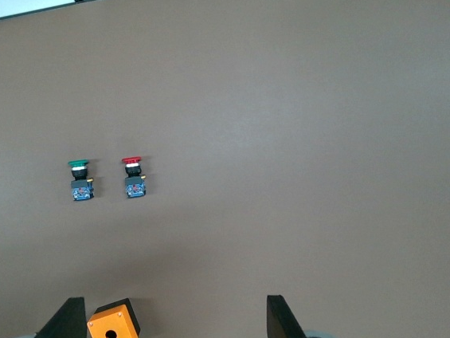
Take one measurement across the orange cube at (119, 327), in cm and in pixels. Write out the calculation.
Actual size ≈ 8.9 cm
Edge pixels: (91, 337), (136, 322)
Size in pixels = √((136 - 91)² + (337 - 322)²) = 47 px
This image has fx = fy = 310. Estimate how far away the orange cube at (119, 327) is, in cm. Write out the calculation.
Distance = focal length × actual size / size in pixels = 310 × 8.9 / 47 = 58.7 cm
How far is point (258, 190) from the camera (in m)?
0.63
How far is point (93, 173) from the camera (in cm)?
62.4
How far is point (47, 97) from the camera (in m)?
0.61
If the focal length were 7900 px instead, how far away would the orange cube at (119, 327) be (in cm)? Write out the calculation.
Distance = focal length × actual size / size in pixels = 7900 × 8.9 / 47 = 1496.0 cm
